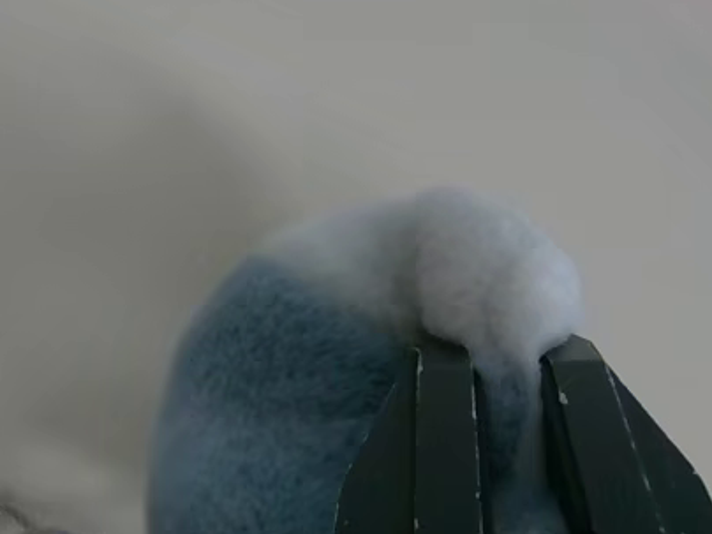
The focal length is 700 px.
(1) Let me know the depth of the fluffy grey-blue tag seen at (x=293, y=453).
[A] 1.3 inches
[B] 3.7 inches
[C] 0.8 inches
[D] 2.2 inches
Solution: B
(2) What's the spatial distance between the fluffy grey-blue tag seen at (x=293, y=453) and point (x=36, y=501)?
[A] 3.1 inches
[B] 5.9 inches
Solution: A
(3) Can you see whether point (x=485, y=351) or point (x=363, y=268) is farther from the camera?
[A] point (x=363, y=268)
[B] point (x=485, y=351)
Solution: A
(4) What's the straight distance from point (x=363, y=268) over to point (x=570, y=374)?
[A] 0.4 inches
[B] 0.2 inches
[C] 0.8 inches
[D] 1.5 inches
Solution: D
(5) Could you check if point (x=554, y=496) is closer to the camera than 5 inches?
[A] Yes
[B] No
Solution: A
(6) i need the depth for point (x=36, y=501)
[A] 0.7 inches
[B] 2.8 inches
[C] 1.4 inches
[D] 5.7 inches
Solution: D
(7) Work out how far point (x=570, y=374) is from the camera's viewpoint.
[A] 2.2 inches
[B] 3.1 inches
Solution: B
